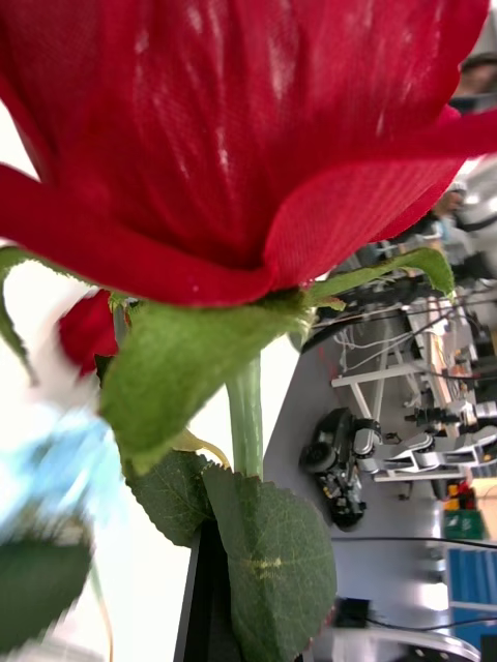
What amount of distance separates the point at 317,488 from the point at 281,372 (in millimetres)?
1854

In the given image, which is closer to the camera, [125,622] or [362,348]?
[125,622]

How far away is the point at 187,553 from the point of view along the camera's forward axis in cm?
45.0

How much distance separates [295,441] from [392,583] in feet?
5.358

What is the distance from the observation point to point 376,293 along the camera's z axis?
1048mm

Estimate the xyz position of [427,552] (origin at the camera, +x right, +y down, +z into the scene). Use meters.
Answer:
(1.755, 2.160, 3.901)

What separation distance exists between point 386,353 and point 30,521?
3.493m

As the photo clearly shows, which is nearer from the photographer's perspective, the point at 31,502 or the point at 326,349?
the point at 31,502

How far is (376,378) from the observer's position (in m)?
2.822

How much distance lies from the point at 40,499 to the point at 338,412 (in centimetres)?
258.6

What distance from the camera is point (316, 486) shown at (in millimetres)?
2353

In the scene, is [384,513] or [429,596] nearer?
[384,513]

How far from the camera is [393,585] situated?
9.758 feet

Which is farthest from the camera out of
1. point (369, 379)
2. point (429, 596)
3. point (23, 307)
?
point (429, 596)

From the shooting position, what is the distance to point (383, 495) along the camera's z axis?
3.299 m

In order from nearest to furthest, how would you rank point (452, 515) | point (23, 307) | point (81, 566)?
point (81, 566) < point (23, 307) < point (452, 515)

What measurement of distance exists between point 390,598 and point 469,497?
1.943 meters

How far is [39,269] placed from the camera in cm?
37.9

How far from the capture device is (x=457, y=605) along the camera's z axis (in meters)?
3.240

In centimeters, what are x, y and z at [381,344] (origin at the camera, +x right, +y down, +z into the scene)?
(117.7, 12.2, 353.4)

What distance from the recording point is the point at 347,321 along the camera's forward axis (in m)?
1.194

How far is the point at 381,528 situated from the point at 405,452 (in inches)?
45.09

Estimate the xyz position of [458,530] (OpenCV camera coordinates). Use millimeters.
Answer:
(2125, 2003, 4031)
